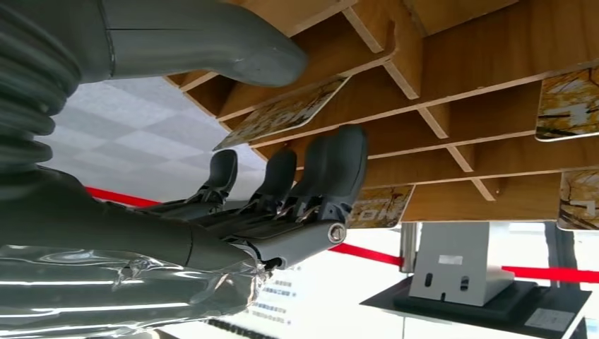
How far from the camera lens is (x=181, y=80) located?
6.31 inches

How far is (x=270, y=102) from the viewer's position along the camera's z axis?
15.0cm

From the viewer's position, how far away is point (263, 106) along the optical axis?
152mm

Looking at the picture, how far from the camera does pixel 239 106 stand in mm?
161

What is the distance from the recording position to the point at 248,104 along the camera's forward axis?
0.513 ft

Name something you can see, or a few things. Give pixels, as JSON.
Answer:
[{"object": "card", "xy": [282, 112]}]

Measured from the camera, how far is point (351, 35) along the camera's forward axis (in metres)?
0.129
